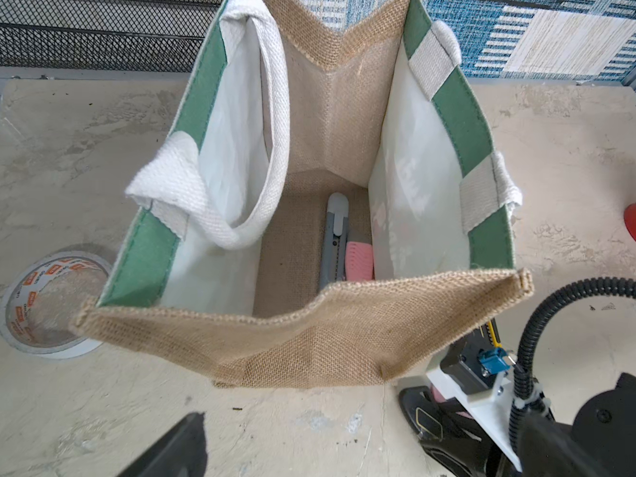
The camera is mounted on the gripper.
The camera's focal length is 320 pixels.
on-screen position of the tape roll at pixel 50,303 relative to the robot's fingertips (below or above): above
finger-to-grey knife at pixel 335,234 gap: 30.3 centimetres
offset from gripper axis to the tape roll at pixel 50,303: 30.4 centimetres to the left, 10.0 centimetres down
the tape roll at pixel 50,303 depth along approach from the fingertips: 19.1 centimetres
